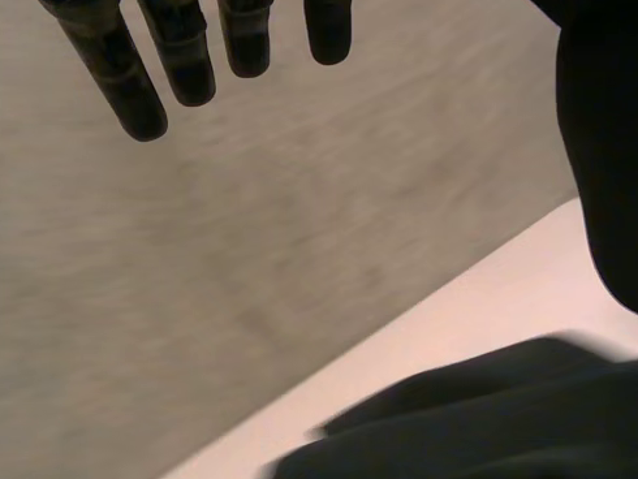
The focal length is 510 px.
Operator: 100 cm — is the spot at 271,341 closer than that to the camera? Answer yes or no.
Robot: yes
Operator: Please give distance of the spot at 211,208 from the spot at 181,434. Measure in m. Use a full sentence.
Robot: A string stretched from the spot at 211,208 to the spot at 181,434 would measure 0.277 m.
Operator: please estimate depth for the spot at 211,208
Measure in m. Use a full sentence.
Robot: The estimated depth of the spot at 211,208 from the camera is 0.650 m.
